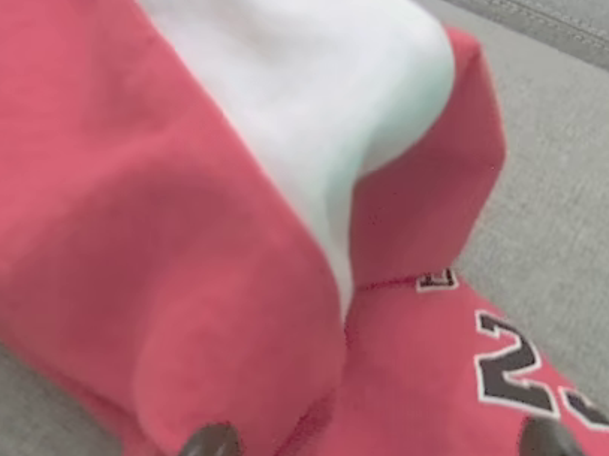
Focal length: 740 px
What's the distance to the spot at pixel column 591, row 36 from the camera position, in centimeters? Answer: 48.8cm.
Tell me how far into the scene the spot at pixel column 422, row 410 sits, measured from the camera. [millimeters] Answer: 141mm.
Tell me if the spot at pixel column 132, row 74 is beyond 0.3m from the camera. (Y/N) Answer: N.
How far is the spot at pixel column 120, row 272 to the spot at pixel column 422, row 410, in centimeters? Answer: 6.2cm.
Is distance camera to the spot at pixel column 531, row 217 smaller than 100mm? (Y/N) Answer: N.
